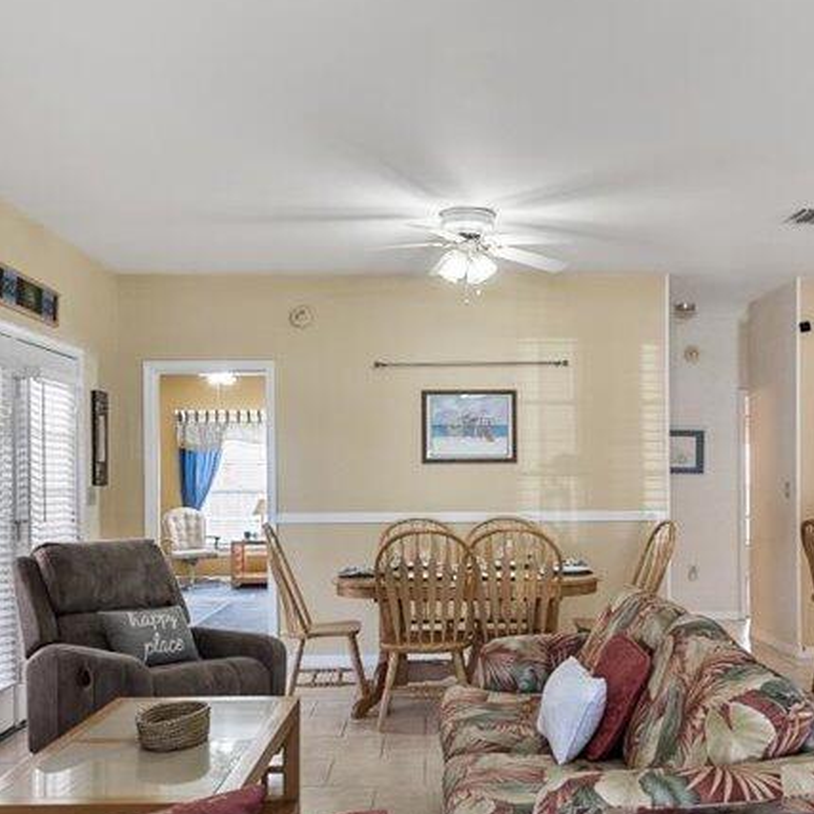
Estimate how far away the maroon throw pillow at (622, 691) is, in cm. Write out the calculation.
Endpoints: (634, 639), (587, 760)
Real span ≈ 35.6 cm
Span in pixels = √((634 - 587)² + (760 - 639)²) = 130 px
Focal length ≈ 1110 px
Distance = focal length · real span / span in pixels = 1110 · 35.6 / 130 = 304.0 cm
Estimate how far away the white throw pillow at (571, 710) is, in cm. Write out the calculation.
Endpoints: (571, 656), (571, 761)
Real span ≈ 28.3 cm
Span in pixels = 761 - 656 = 105 px
Distance = focal length · real span / span in pixels = 1110 · 28.3 / 105 = 299.2 cm
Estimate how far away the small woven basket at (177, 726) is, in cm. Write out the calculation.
Endpoints: (135, 725), (210, 725)
Real span ≈ 21.0 cm
Span in pixels = 210 - 135 = 75 px
Distance = focal length · real span / span in pixels = 1110 · 21.0 / 75 = 310.8 cm
